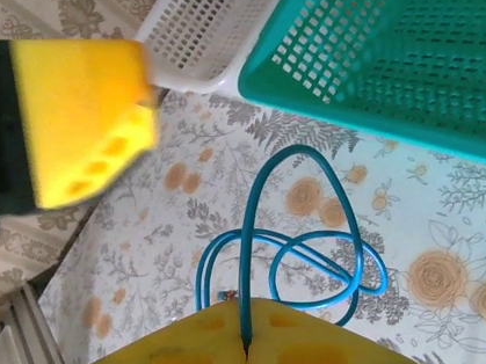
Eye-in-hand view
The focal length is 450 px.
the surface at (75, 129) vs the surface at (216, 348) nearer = The surface at (216, 348).
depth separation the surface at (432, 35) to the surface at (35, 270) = 13 inches.
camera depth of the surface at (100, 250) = 25 inches.
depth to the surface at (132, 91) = 5 inches.
